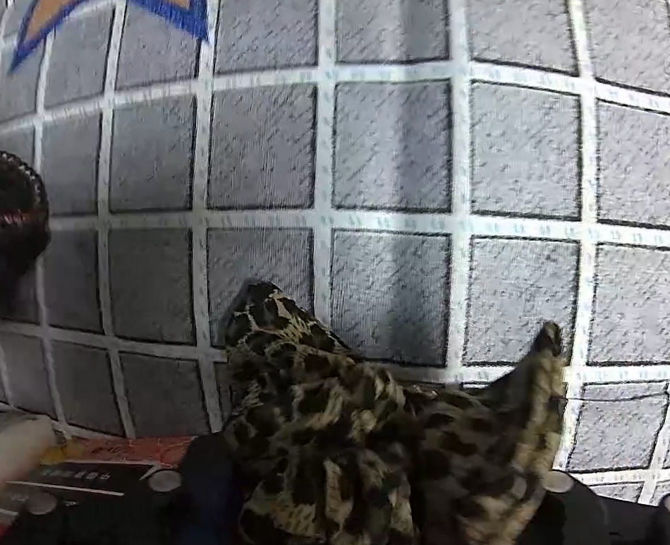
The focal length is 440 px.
[request] The crumpled leopard-print cloth located at 356,438 closer than pixel 143,260? True or false?
[reply] True.
[request] Calculate the distance from the mat located at 497,120 to pixel 507,169.
[reply] 1.3 cm.
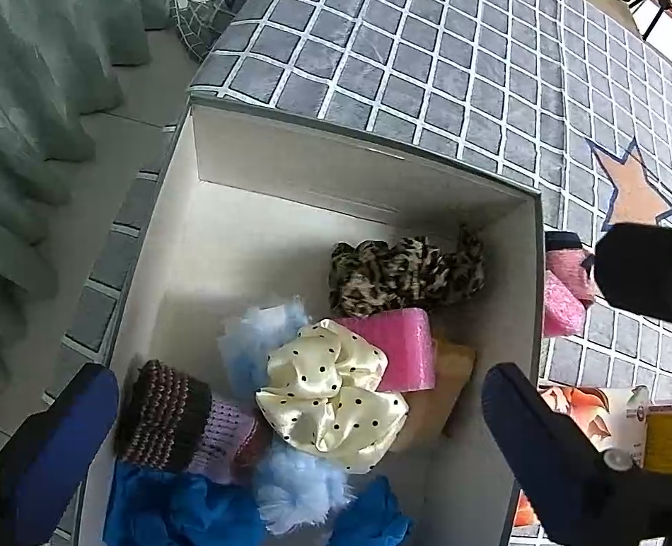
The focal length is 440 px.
[request] The small pink sponge located at 562,306 closer than pixel 1,246? True or false?
[reply] True.
[request] Calculate the distance from the small pink sponge located at 562,306 to the leopard scrunchie located at 402,274.
[reply] 11.2 cm.
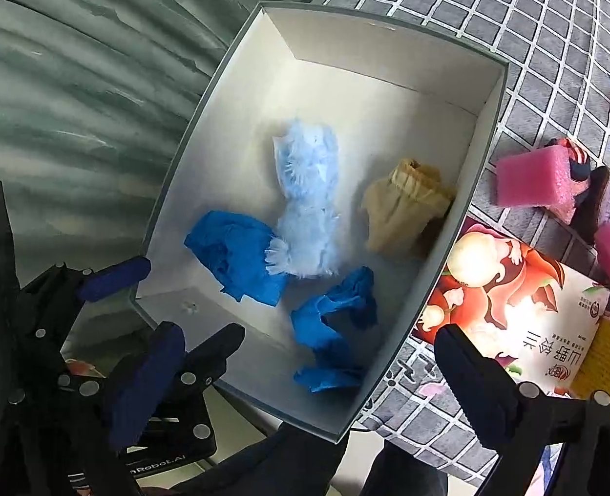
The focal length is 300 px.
[request] Pixel 523,357 closer than pixel 403,284? True or false?
[reply] True.
[request] Calculate the distance from pixel 403,284 to pixel 406,311.
[reply] 4.9 cm.
